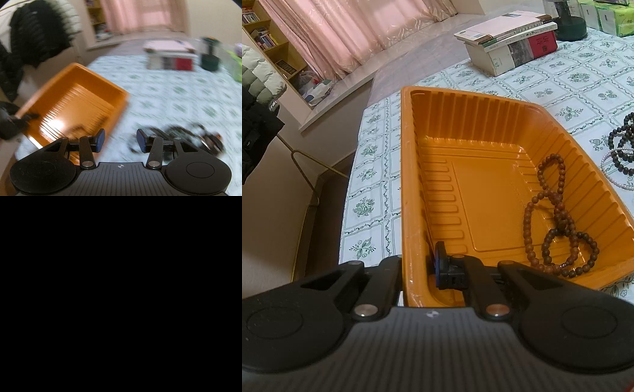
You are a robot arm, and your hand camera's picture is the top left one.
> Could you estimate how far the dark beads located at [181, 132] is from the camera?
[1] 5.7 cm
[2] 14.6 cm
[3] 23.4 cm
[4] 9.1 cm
[3] 23.4 cm
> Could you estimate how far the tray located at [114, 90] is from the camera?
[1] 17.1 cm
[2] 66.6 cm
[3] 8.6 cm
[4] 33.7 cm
[4] 33.7 cm
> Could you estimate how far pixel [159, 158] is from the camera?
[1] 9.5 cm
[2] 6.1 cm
[2] 6.1 cm
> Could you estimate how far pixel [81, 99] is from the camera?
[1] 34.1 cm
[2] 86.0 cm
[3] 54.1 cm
[1] 34.1 cm
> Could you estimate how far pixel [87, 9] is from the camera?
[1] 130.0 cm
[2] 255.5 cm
[1] 130.0 cm
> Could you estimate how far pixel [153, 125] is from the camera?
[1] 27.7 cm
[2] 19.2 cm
[1] 27.7 cm
